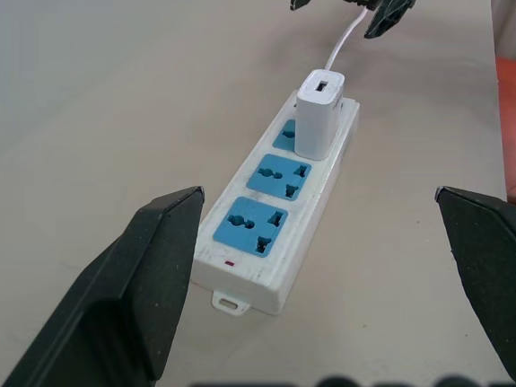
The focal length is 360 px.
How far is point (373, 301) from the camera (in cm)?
19.8
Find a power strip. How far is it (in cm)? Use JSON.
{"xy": [256, 232], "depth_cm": 19.6}
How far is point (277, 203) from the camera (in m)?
0.210
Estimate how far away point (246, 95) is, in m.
0.336
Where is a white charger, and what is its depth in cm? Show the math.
Position in the image: (319, 94)
Edges: (311, 158), (323, 70)
Apparent size = √((323 - 311)² + (158 - 70)²) = 89 px
Physical size ≈ 5.6 cm
Distance = focal length × physical size / apparent size = 360 × 5.6 / 89 = 22.7 cm
